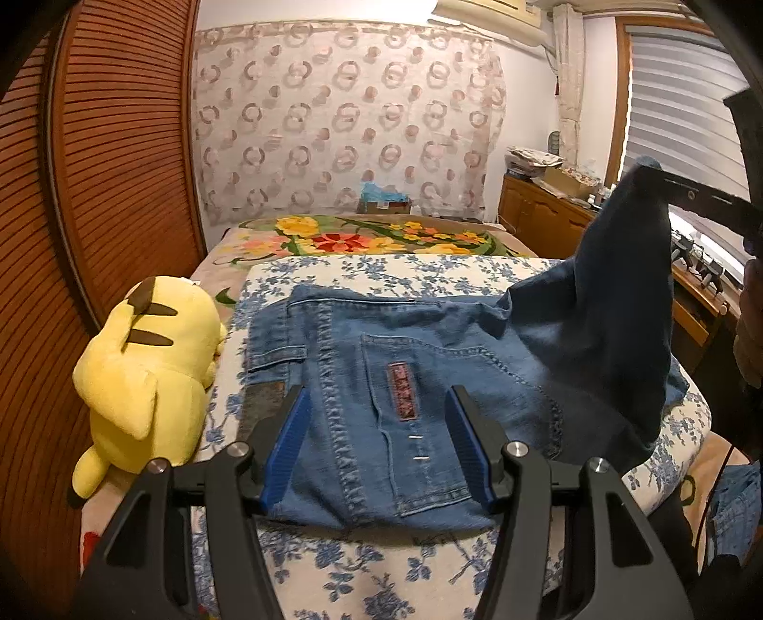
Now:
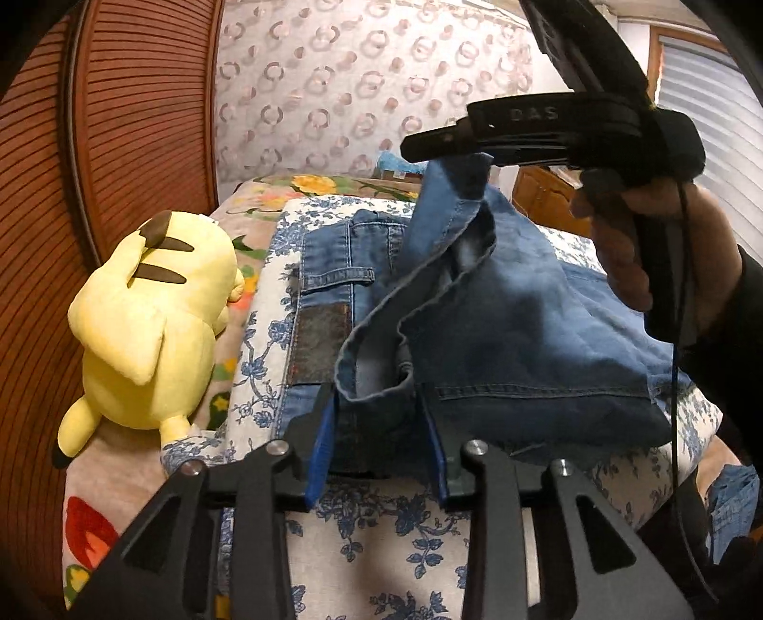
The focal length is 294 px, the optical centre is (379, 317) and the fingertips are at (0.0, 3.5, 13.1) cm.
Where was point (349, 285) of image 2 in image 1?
[285, 364]
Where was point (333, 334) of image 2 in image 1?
[270, 409]
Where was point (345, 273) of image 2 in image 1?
[281, 353]
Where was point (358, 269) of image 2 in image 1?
[292, 348]
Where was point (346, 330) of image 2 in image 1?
[279, 406]
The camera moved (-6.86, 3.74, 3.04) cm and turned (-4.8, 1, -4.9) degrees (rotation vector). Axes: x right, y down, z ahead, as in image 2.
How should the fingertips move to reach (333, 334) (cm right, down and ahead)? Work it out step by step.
Match in image 1: (270, 409)
Lens distortion: too large to triangulate
Estimated depth ≈ 19.7 cm
Right of the camera = (x − centre x) × depth / focal length = (333 − 379) × 19.7 / 294 = -3.1 cm
Down from the camera = (y − centre y) × depth / focal length = (334 − 317) × 19.7 / 294 = 1.1 cm
From the fingertips = (right, down, depth) − fingertips = (-3.1, 1.1, 19.7) − (0.0, 3.5, 13.1) = (-3.1, -2.4, 6.6) cm
Between the fingers? no
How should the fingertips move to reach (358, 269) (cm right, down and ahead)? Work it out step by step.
Match in image 1: (292, 348)
Lens distortion: small
Without the rotation = (292, 348) rotated by (4.8, -1, 4.9) degrees = (285, 316)
Parallax in x = 285 − 358 = -73 px
Pixels from centre = 285 − 379 = -94 px
Depth = (focal length × move right − pixels from centre × move ahead) / parallax = (294 × (-6.86) − (-94) × 3.04) / (-73) = (-2016.84 − (-285.76)) / (-73) = -1731.08 / (-73) = 23.7 cm
Right of the camera = (x − centre x) × depth / focal length = (358 − 379) × 23.7 / 294 = -1.7 cm
Down from the camera = (y − centre y) × depth / focal length = (269 − 317) × 23.7 / 294 = -3.9 cm
From the fingertips = (right, down, depth) − fingertips = (-1.7, -3.9, 23.7) − (0.0, 3.5, 13.1) = (-1.7, -7.4, 10.6) cm
Between the fingers? no
